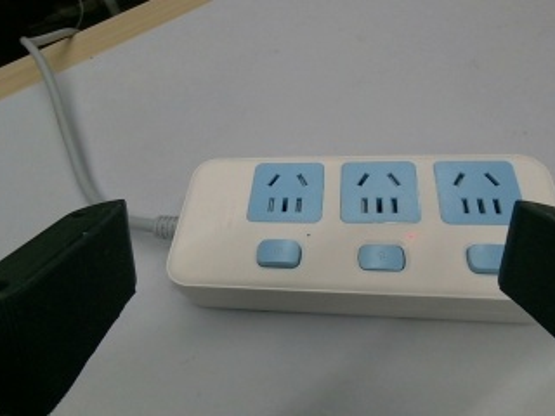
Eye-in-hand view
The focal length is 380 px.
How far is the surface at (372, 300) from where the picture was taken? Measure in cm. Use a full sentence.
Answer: The surface at (372, 300) is at a depth of 14.9 centimeters.
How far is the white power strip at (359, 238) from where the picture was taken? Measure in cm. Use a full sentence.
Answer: The white power strip at (359, 238) is at a depth of 15.6 centimeters.
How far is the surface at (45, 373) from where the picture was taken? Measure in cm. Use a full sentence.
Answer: The surface at (45, 373) is at a depth of 6.4 centimeters.
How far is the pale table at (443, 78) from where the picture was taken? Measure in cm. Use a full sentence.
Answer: The pale table at (443, 78) is at a depth of 24.2 centimeters.
